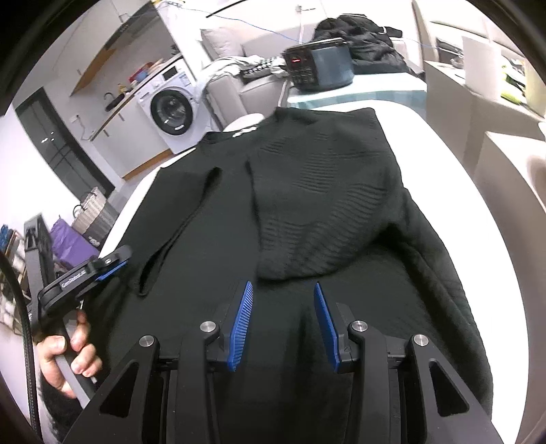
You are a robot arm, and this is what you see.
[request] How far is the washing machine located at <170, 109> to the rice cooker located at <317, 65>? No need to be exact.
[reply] 170 cm
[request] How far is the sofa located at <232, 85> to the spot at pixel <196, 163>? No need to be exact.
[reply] 125 cm
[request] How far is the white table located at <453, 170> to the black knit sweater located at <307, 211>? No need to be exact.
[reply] 19 cm
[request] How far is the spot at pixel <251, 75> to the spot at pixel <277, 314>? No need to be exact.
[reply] 166 cm
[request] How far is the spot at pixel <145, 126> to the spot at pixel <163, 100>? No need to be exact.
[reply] 51 cm
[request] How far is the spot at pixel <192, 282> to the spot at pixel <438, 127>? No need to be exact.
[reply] 71 cm
